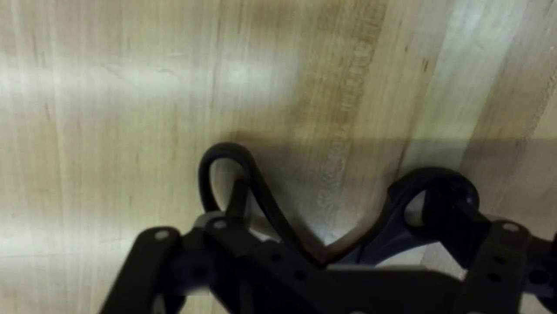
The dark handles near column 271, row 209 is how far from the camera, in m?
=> 0.153
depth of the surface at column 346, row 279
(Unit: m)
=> 0.088
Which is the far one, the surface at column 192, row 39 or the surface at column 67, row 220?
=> surface at column 67, row 220
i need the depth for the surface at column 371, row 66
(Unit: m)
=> 0.136
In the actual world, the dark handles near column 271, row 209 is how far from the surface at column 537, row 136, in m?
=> 0.126
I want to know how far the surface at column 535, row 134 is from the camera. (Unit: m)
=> 0.145
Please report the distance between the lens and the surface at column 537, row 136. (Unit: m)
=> 0.145
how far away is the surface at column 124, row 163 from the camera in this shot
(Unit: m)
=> 0.155
